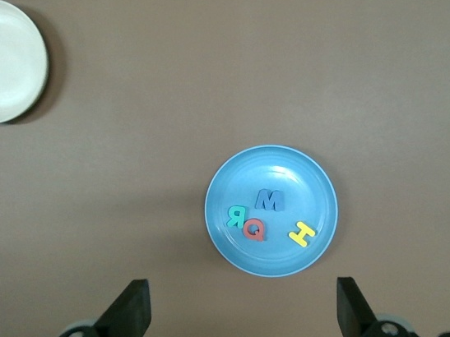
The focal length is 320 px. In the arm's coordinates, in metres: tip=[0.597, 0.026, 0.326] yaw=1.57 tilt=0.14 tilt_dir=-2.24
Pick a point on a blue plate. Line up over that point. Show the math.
Blue plate: at (271, 205)
Spot straight below the gripper: (280, 200)
Offset right in the picture: about -0.012 m
Offset up in the picture: about -0.009 m
Picture right, in the arm's axes = (cos(yaw), sin(yaw)) = (cos(1.57), sin(1.57)) = (0.001, 1.000)
Picture up, in the arm's axes = (-sin(yaw), cos(yaw)) = (-1.000, 0.001)
Move = offset right * picture right + offset up * picture up = -0.012 * (0.001, 1.000) + (-0.009) * (-1.000, 0.001) = (0.009, -0.012) m
Target = tip + move = (0.597, 0.026) + (0.009, -0.012) = (0.606, 0.014) m
Distance to move = sqrt(0.009^2 + (-0.012)^2) = 0.015 m
Lined up already (within 0.02 m)? 0.015 < 0.02, so yes
